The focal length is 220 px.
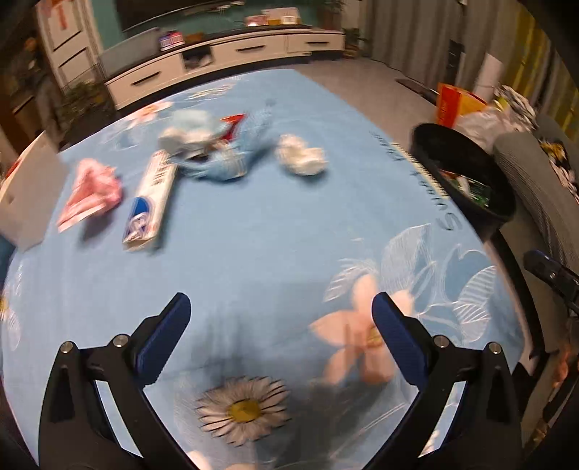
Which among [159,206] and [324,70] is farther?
[324,70]

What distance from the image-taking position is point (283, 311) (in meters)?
0.168

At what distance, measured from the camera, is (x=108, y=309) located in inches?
6.51

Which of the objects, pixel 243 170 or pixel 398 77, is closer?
pixel 243 170

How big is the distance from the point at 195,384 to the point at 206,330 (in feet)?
0.160

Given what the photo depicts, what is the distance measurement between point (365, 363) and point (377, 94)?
5.457 feet

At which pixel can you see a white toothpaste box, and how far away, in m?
(149,201), 0.204 m

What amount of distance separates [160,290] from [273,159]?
191 millimetres

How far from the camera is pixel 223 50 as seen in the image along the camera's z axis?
122.9 centimetres

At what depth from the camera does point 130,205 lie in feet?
0.762

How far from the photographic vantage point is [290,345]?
0.505ft

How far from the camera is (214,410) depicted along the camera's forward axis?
125mm

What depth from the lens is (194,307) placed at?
17.1 centimetres

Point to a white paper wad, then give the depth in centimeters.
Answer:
[302,155], 22.0 centimeters

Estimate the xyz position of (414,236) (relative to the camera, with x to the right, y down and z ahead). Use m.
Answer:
(0.136, 0.004, 0.197)

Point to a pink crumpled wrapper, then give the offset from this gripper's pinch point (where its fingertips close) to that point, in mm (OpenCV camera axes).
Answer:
[92, 193], offset (-239, -84, 76)

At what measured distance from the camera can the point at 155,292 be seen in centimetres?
17.7

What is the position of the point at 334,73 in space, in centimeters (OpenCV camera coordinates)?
(45.2, -131.5, 145.5)

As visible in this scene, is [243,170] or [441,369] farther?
[243,170]

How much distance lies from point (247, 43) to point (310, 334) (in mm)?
1909

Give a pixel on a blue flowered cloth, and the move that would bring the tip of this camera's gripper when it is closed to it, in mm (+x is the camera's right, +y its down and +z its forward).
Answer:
(261,231), offset (-17, -36, 76)
